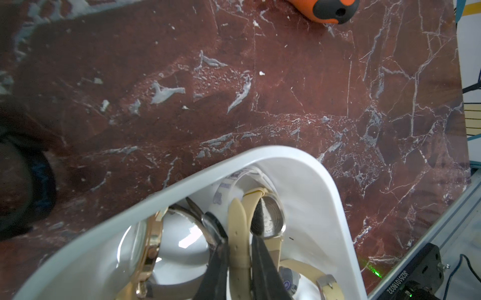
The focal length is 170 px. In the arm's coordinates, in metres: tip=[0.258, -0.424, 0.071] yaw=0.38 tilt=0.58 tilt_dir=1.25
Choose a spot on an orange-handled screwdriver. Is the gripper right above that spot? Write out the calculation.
Orange-handled screwdriver: at (331, 10)
Where the gripper would land: (240, 244)
Gap right in the image ≈ 0.100 m
Gap up in the image ≈ 0.165 m
Image right, in the arm's axes = (cos(yaw), sin(yaw)) = (cos(0.38), sin(0.38)) = (0.929, 0.371)
Image up, in the arm's axes = (-sin(yaw), cos(yaw)) = (-0.371, 0.929)
Move = gap right * image right + gap up * image up = 0.100 * (0.929, 0.371) + 0.165 * (-0.371, 0.929) = (0.032, 0.190) m
New position = tip + move = (0.258, -0.424) + (0.032, 0.190) = (0.290, -0.234) m
Length of the move = sqrt(0.032^2 + 0.190^2) = 0.193 m
Lined up (within 0.02 m)? 0.193 >= 0.02, so no
